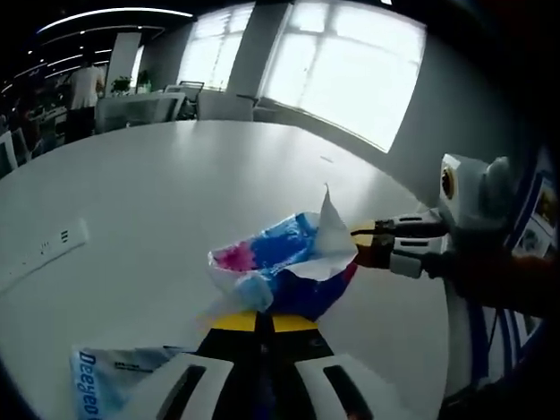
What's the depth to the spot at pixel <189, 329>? 14.5 cm
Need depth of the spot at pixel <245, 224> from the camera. 28.8 cm
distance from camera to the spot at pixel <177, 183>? 32.7 cm
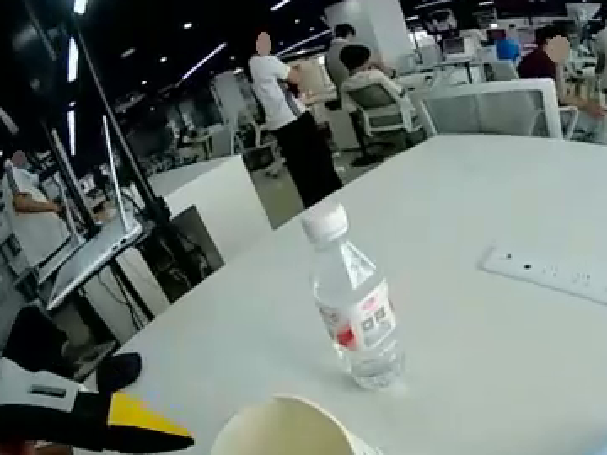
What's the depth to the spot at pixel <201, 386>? 42.1 cm
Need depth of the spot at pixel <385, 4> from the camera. 398.3 cm
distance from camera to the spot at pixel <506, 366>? 28.2 cm
